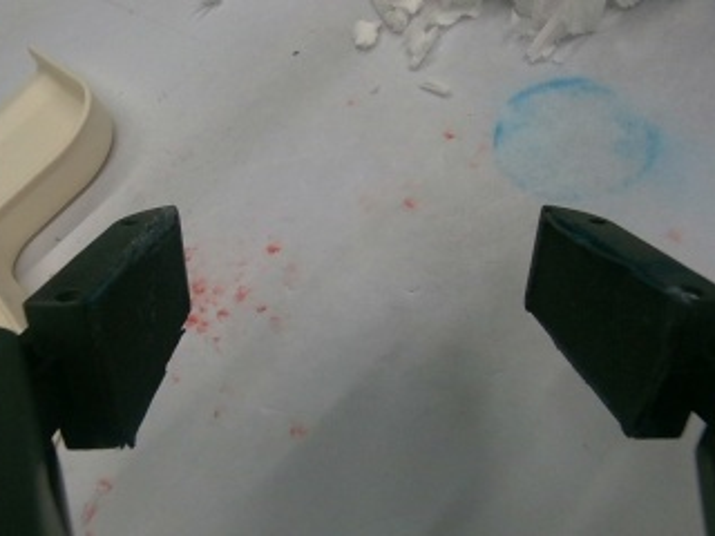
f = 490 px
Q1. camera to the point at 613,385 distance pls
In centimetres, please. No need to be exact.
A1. 8

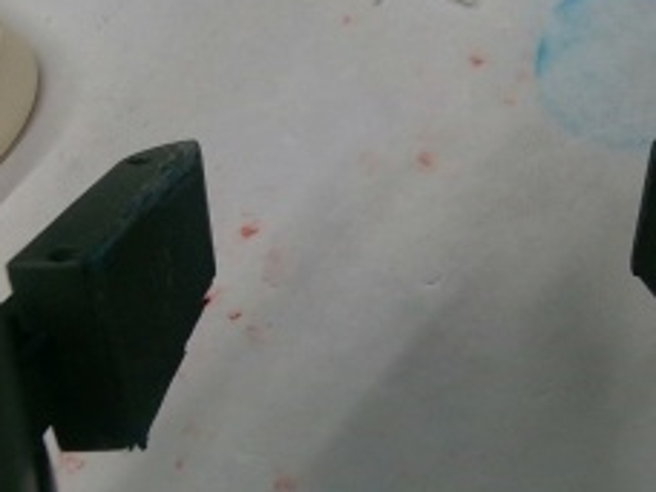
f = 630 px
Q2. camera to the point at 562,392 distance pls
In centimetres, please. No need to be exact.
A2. 11

